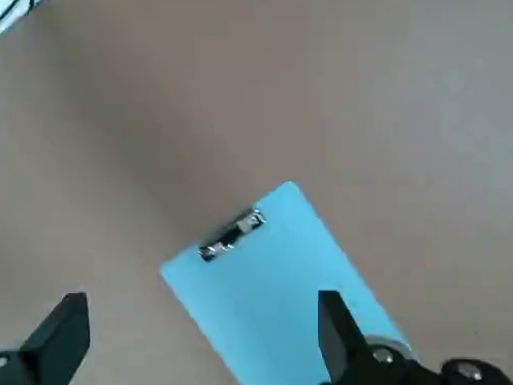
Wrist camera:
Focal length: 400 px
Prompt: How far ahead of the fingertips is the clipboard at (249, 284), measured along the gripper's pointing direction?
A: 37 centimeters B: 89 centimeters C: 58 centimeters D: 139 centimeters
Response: A

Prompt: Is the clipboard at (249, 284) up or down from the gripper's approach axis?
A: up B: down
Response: B

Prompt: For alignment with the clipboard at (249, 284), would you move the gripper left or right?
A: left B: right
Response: B

